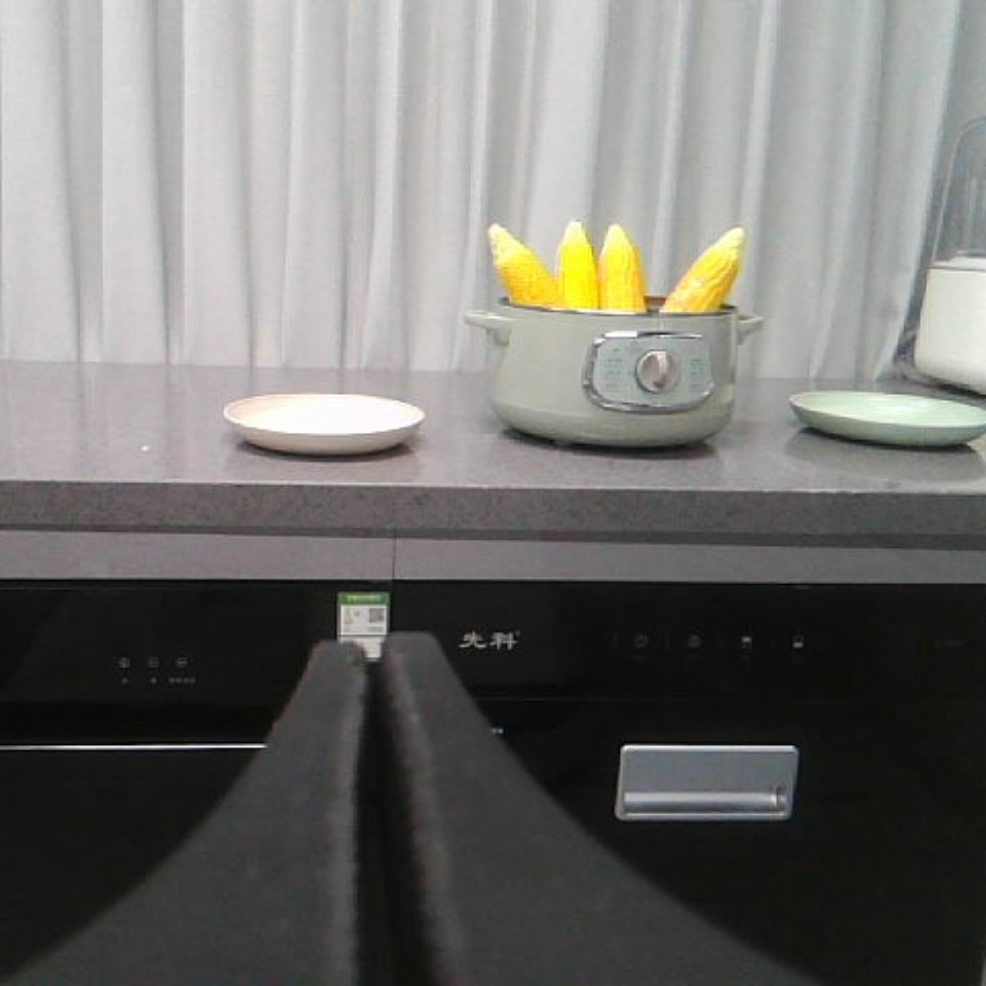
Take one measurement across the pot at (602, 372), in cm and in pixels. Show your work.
True size ≈ 22.6 cm
Opposite edges: (494, 374), (735, 371)
Size in the image = √((735 − 494)² + (374 − 371)²) = 241 px
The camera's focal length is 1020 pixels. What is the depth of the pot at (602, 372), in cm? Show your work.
Distance = focal length × true size ÷ size in the image = 1020 × 22.6 ÷ 241 = 95.7 cm
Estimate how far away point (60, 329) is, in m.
1.43
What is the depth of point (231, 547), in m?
0.85
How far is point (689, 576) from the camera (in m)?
0.88
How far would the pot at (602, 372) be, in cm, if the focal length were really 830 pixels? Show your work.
Distance = focal length × true size ÷ size in the image = 830 × 22.6 ÷ 241 = 77.8 cm
